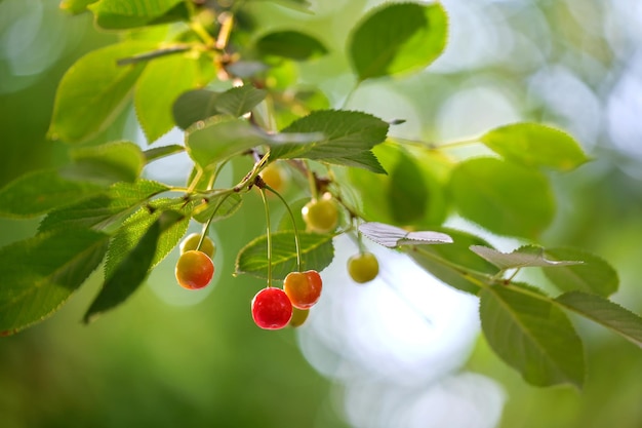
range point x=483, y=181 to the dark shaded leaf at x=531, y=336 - 13.8 centimetres
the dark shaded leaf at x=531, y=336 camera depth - 43.6 centimetres
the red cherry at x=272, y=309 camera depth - 39.3 centimetres
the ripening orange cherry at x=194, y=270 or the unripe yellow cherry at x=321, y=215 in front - the ripening orange cherry
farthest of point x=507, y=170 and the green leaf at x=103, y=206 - point x=507, y=170
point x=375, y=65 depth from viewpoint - 51.4 centimetres
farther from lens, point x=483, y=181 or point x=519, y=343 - point x=483, y=181
